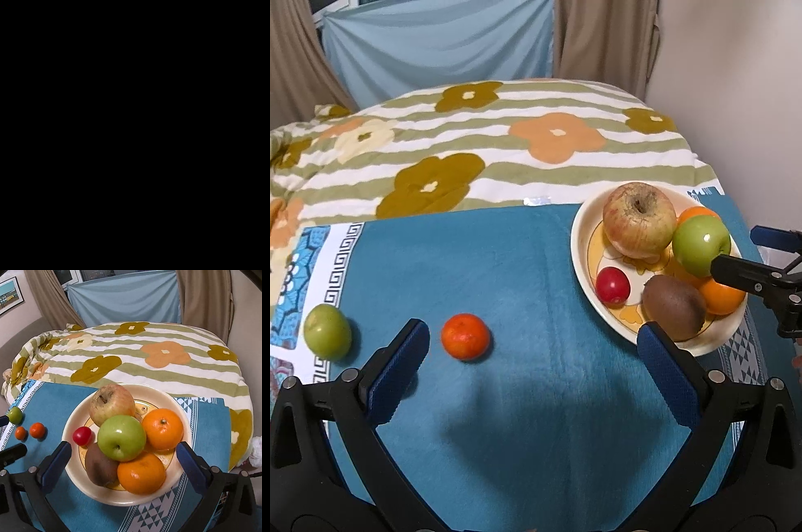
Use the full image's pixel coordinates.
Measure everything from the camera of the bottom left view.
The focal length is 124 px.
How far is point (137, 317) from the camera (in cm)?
111.7
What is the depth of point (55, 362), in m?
0.839
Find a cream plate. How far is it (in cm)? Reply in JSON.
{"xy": [165, 396], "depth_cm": 19.5}
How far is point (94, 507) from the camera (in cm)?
14.2
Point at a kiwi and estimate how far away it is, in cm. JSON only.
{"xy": [101, 464], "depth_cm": 14.3}
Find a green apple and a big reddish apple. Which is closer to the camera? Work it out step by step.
Green apple: pixel (122, 438), depth ~ 11.8 cm
Big reddish apple: pixel (112, 404), depth ~ 16.3 cm
Compare the depths: 11.8 < 16.3
Closer to the camera: green apple
